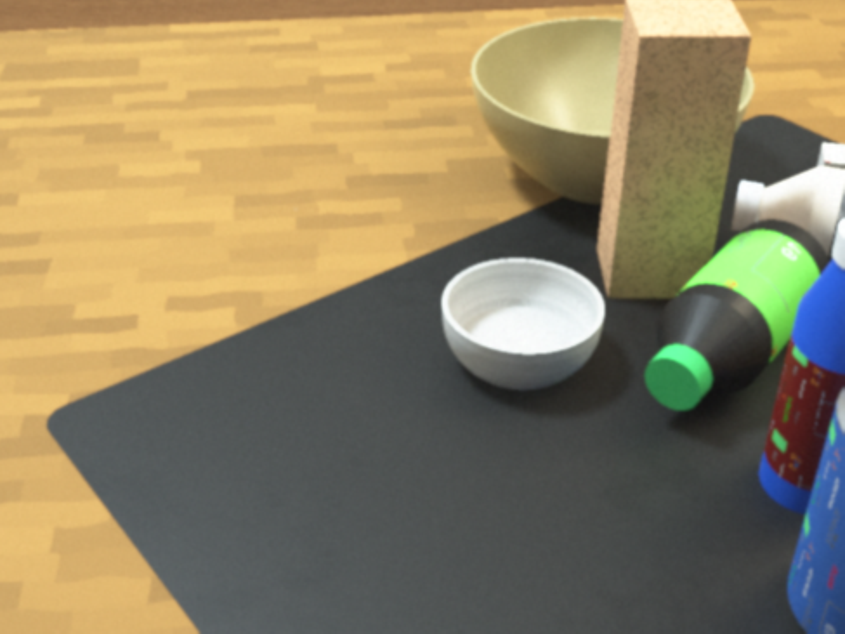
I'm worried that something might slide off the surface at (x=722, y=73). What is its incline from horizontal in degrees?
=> About 90°.
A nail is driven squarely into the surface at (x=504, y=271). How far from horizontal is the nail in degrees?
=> About 4°.
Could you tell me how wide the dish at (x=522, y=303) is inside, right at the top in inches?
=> About 3.2 inches.
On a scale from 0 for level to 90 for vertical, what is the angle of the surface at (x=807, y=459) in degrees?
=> About 90°.
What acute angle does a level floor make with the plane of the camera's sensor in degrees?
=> About 54°.
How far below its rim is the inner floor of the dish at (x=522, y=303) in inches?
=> About 1.1 inches.
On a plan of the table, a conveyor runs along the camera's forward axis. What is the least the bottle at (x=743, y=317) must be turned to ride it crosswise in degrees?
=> About 53°.
